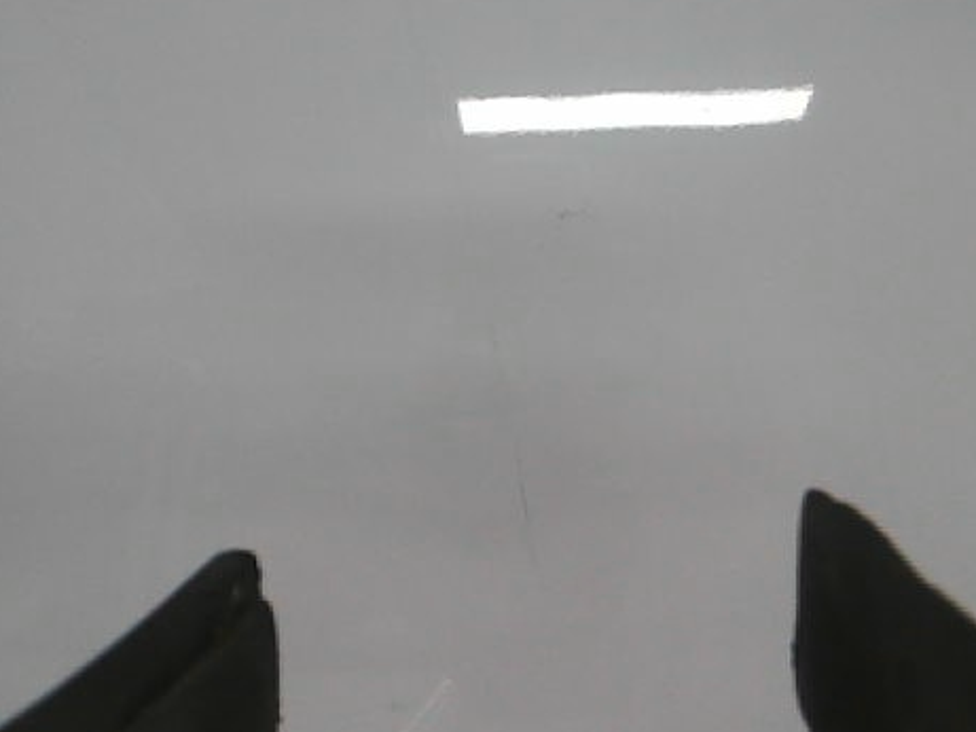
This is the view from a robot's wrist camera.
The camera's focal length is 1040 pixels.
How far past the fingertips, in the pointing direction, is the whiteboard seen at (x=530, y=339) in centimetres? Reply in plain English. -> 21.3 cm forward.
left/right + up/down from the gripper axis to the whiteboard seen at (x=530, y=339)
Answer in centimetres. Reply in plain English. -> It's 0.1 cm left and 4.8 cm down.
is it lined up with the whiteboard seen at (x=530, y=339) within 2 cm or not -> no
